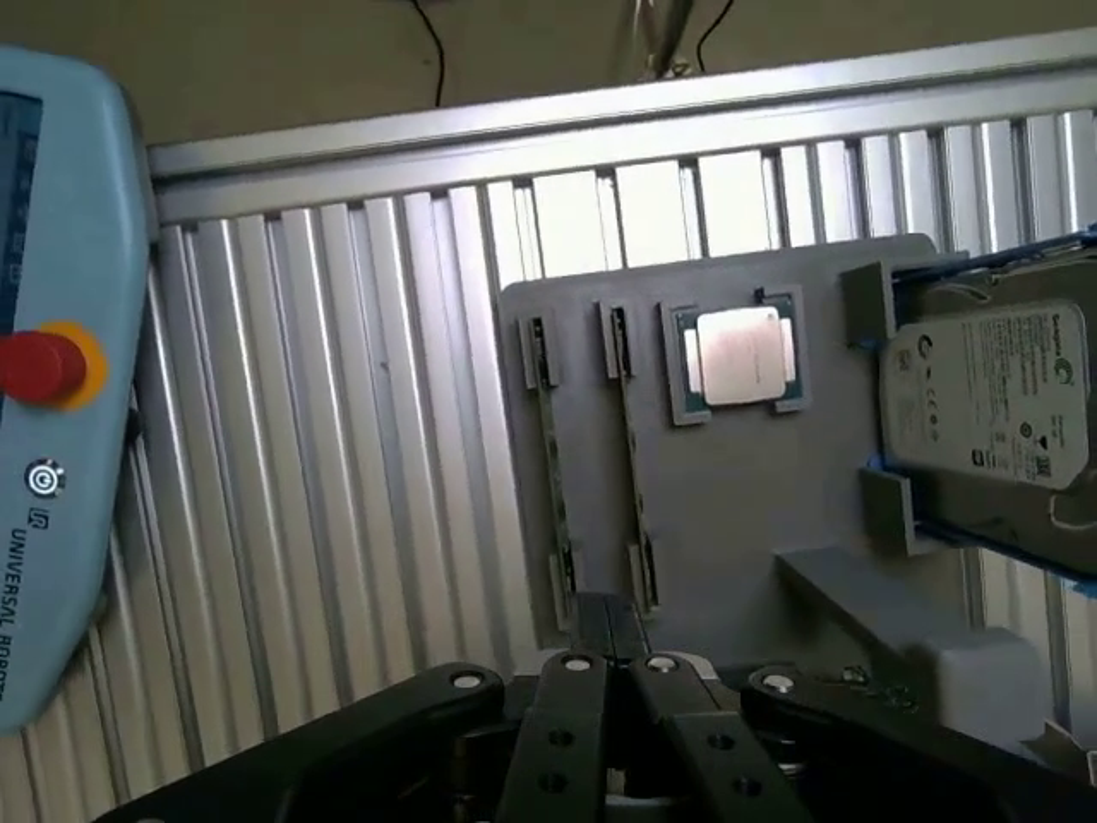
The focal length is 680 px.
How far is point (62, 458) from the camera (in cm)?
28.4
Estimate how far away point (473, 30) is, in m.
1.116
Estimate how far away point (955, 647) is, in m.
0.190
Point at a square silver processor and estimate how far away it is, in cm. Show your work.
Location: (741, 342)
Edges: (740, 309), (750, 401)
Apparent span = sqrt((750 - 740)^2 + (401 - 309)^2) = 93 px
Actual span: about 4.2 cm
Depth = focal length * actual span / apparent span = 680 * 4.2 / 93 = 30.7 cm
